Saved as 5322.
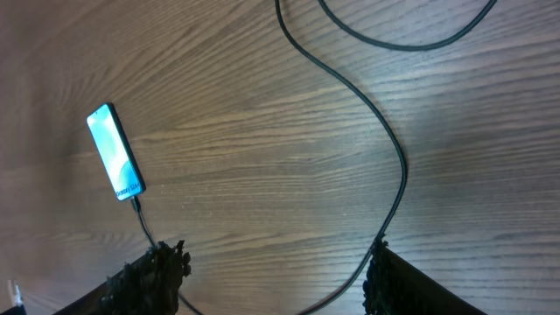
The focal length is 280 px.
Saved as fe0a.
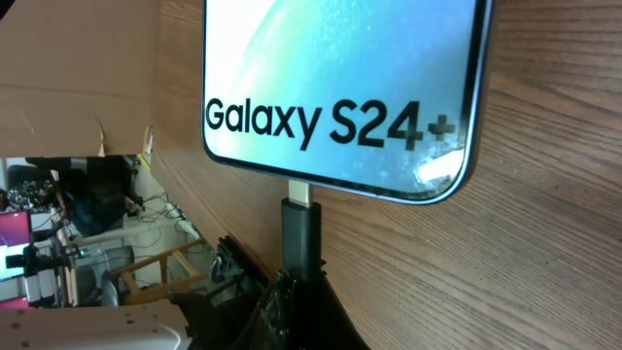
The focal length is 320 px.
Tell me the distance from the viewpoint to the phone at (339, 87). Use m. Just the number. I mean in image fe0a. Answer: 0.066
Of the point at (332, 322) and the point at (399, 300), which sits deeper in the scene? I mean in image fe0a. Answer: point at (399, 300)
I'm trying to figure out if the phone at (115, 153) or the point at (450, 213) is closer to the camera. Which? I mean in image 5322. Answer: point at (450, 213)
